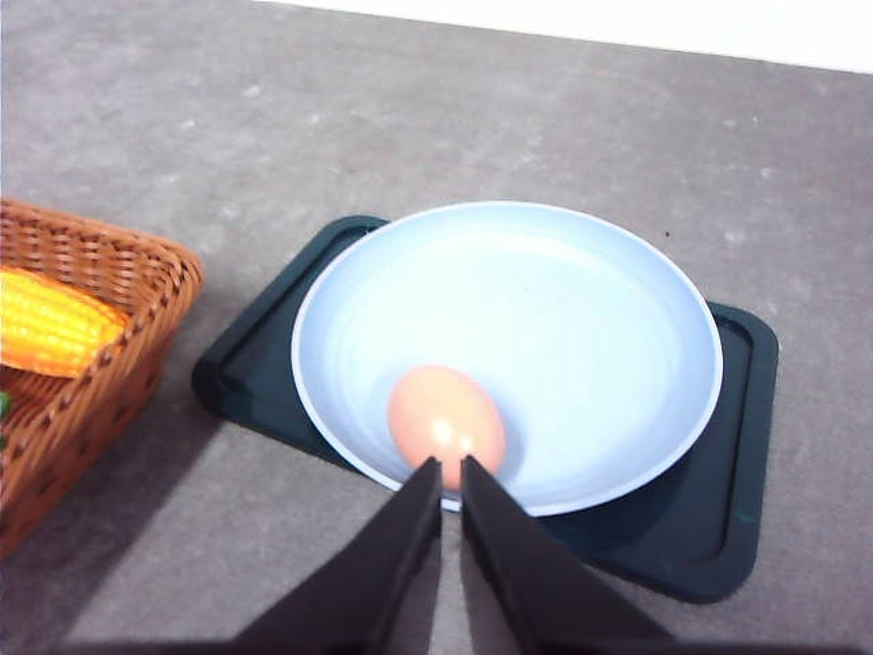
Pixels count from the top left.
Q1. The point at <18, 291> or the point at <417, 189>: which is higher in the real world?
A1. The point at <18, 291>.

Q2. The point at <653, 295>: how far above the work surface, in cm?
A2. Around 2.3 cm.

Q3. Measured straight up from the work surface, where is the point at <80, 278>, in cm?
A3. Around 3.7 cm.

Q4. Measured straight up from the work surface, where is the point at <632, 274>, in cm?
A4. Around 2.3 cm.

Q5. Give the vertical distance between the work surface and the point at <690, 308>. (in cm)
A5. Around 3.0 cm.

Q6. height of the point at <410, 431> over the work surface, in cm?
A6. Around 4.0 cm.

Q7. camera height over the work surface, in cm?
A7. Around 24.2 cm.

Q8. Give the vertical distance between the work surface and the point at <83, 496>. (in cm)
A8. Around 0.0 cm.

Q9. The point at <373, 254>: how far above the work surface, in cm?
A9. Around 2.8 cm.

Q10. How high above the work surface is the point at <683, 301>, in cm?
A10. Around 3.0 cm.

